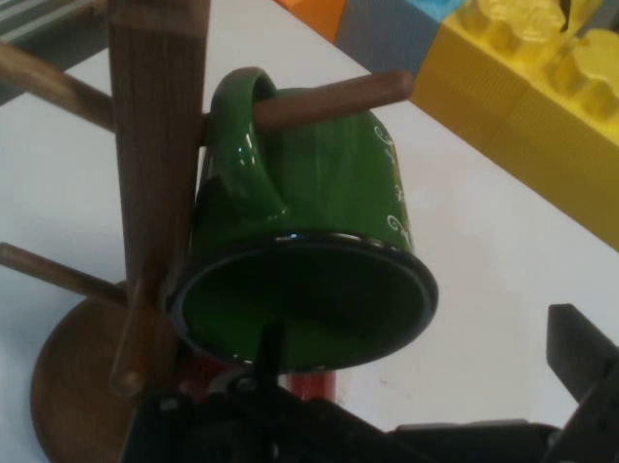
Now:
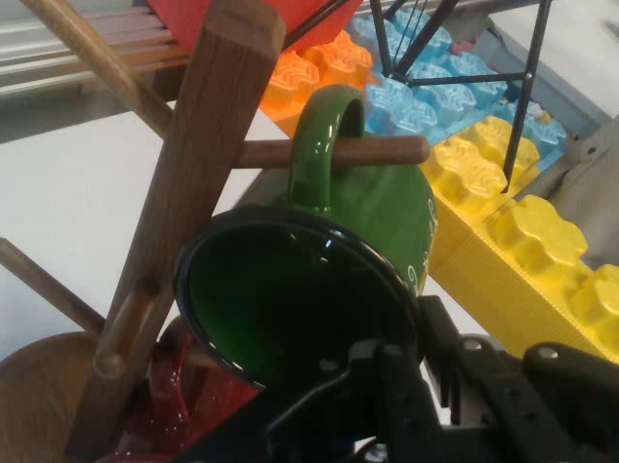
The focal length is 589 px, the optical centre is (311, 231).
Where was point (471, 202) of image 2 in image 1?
[525, 50]
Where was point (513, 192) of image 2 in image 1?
[574, 28]
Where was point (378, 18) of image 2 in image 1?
out of view
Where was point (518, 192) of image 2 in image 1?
[582, 26]
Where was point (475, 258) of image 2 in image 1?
[537, 113]
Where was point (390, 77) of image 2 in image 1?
out of view
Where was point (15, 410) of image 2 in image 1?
[78, 365]
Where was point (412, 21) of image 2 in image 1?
out of view
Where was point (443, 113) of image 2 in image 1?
out of view
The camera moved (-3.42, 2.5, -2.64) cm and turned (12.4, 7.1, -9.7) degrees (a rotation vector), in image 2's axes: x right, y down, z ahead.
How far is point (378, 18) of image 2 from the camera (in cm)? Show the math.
In image 1: out of view, so can't triangulate
Estimated depth ≈ 96.4 cm
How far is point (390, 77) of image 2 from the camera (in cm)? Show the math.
In image 1: out of view, so can't triangulate
Estimated depth ≈ 101.9 cm
